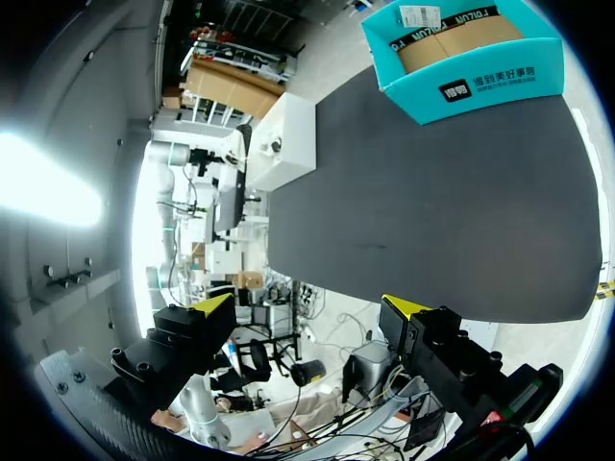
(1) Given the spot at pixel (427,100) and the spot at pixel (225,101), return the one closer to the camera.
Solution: the spot at pixel (427,100)
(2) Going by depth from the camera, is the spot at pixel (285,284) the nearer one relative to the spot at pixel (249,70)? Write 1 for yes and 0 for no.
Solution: 1
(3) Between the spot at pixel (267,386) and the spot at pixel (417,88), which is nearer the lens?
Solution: the spot at pixel (417,88)
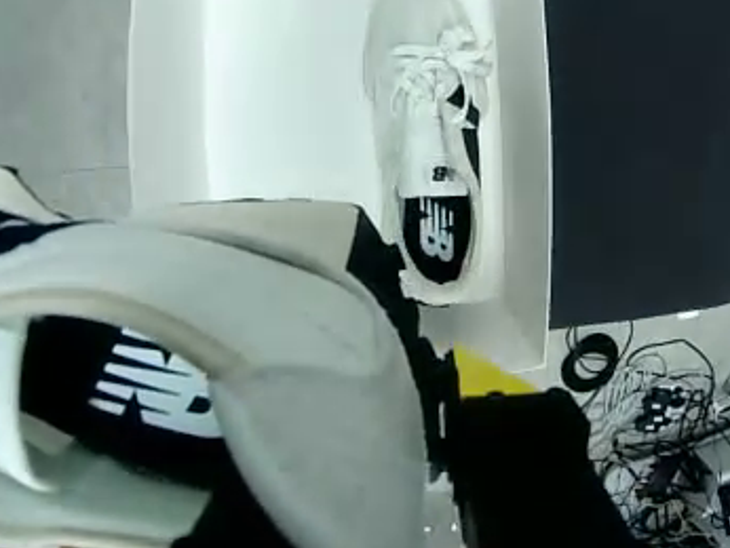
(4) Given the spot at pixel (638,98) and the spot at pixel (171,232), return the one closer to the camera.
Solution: the spot at pixel (171,232)
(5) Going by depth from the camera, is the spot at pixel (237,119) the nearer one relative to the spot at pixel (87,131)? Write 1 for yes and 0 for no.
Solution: 1
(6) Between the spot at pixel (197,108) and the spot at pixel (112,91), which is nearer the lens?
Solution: the spot at pixel (197,108)
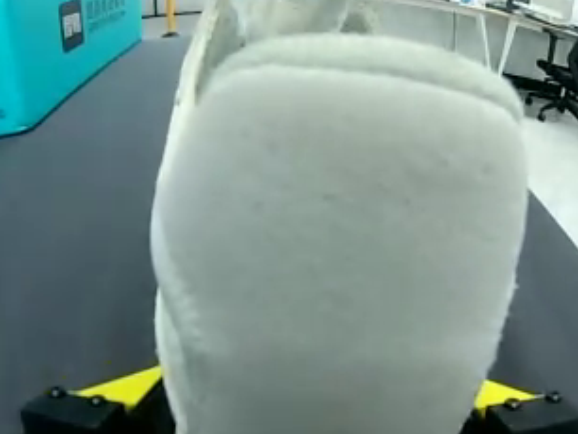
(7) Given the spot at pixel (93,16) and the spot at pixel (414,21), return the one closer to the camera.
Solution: the spot at pixel (93,16)
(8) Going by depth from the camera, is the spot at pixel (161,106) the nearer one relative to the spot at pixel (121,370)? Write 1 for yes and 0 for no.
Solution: 0
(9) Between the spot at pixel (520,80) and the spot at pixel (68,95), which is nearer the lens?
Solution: the spot at pixel (68,95)
